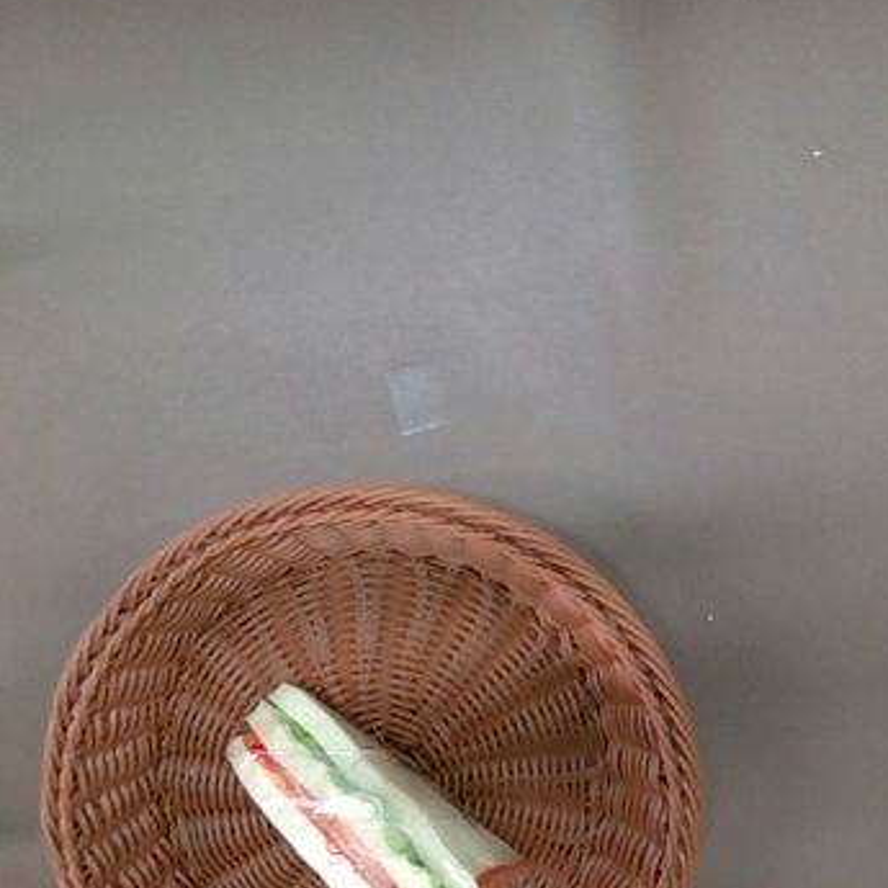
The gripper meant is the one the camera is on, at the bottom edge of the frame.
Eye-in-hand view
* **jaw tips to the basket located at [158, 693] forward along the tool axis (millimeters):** 296
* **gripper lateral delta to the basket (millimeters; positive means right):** -145
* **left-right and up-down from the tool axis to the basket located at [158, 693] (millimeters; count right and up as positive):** [-145, -63]
